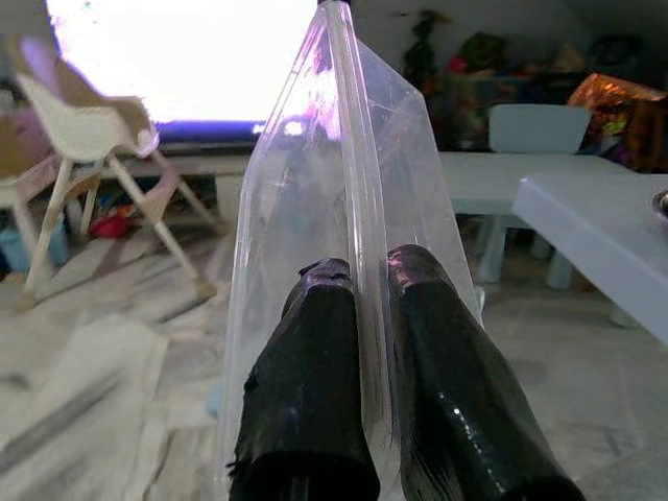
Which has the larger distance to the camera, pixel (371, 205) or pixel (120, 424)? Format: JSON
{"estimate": "pixel (120, 424)"}
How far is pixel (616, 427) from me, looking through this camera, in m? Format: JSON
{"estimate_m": 1.032}
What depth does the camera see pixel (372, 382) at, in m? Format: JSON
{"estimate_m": 0.075}
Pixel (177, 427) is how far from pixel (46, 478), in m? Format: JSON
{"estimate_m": 0.272}
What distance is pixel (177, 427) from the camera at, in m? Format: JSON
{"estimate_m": 1.027}
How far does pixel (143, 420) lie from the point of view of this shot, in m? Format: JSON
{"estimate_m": 1.045}
